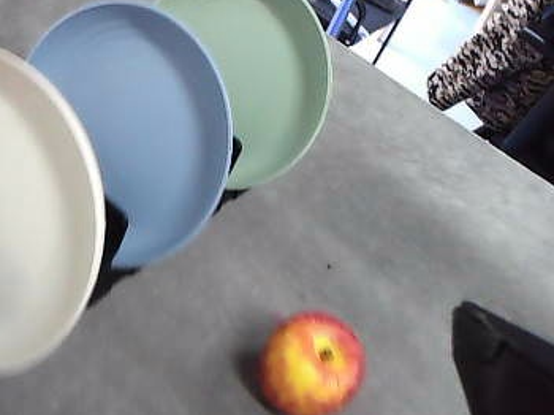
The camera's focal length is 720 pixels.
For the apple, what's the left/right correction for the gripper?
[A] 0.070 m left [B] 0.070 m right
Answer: [B] 0.070 m right
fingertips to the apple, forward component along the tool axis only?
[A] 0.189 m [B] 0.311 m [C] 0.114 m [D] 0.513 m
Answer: [B] 0.311 m
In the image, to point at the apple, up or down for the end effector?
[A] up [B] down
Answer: [B] down
